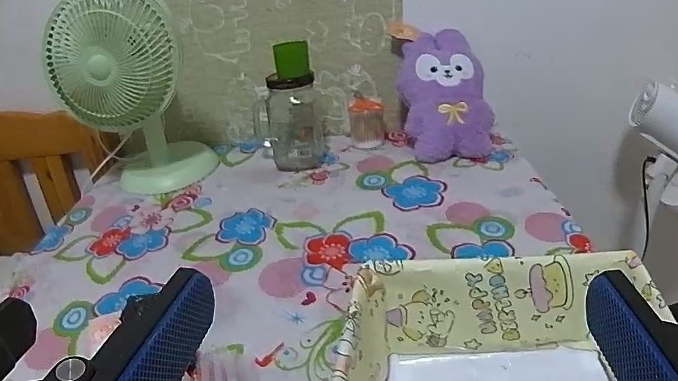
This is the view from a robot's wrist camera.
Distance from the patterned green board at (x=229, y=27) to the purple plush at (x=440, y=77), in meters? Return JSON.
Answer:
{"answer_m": 0.368}
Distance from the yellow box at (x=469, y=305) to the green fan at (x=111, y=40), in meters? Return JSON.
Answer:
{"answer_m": 0.517}
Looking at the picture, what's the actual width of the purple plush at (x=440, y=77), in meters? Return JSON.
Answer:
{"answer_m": 0.118}
